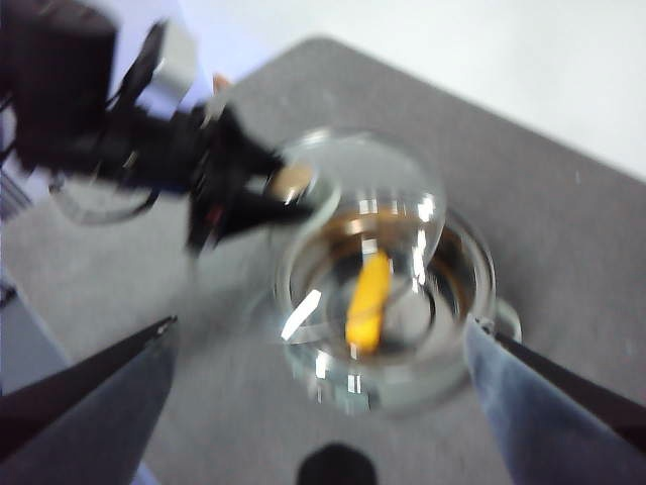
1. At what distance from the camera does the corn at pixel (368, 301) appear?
Approx. 53.3 centimeters.
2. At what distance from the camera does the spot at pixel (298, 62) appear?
Approx. 96.6 centimeters.
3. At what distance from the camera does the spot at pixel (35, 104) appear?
Approx. 31.0 centimeters.
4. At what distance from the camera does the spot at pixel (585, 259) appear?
Approx. 62.8 centimeters.
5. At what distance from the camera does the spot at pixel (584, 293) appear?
Approx. 60.0 centimeters.
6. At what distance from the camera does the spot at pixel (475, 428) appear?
Approx. 51.8 centimeters.
